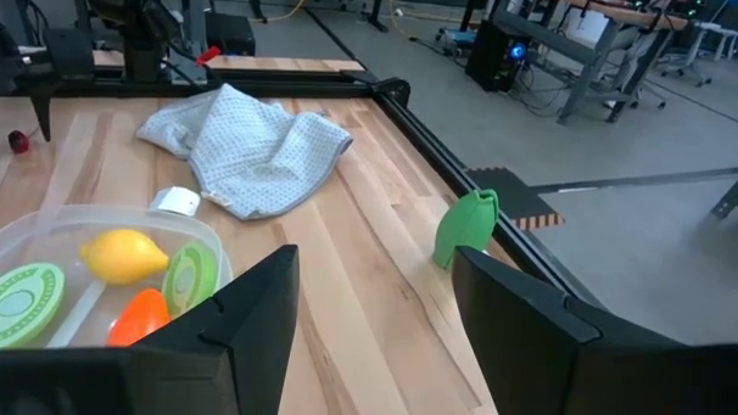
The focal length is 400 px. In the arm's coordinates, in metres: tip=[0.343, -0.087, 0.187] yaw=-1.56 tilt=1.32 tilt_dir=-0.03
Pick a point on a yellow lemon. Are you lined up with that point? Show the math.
Yellow lemon: at (122, 256)
Spot straight below the gripper: below the image
Error right in the image ≈ -0.160 m
Error up in the image ≈ 0.139 m
Image right, in the arm's axes = (cos(yaw), sin(yaw)) = (cos(-1.56), sin(-1.56)) = (0.011, -1.000)
Image up, in the arm's axes = (-sin(yaw), cos(yaw)) = (1.000, 0.011)
Move = error right · image right + error up · image up = -0.160 · (0.011, -1.000) + 0.139 · (1.000, 0.011) = (0.137, 0.162) m
New position = tip + move = (0.343, -0.087) + (0.137, 0.162) = (0.480, 0.075) m
Distance to move = √(0.137² + 0.162²) = 0.212 m
Lined up (within 0.02 m)? 0.212 ≥ 0.02, so no
